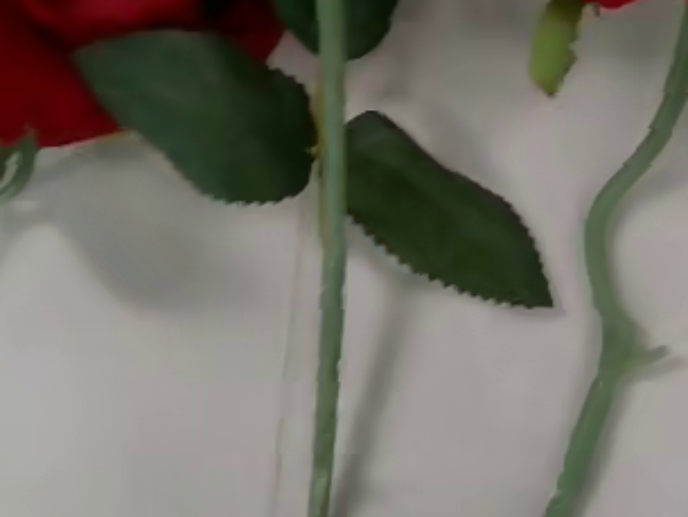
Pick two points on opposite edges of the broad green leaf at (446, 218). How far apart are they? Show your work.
Real size ≈ 2.4 cm
Endpoints: (411, 269), (472, 183)
Size in the image = sqrt((472 - 411)^2 + (269 - 183)^2) = 105 px
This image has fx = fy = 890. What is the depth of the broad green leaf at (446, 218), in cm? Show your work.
Distance = focal length * real size / size in the image = 890 * 2.4 / 105 = 20.3 cm
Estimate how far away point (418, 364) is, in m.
0.210
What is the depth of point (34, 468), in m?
0.273
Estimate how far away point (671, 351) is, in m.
0.183
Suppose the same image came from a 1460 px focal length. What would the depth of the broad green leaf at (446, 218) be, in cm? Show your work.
Distance = focal length * real size / size in the image = 1460 * 2.4 / 105 = 33.4 cm
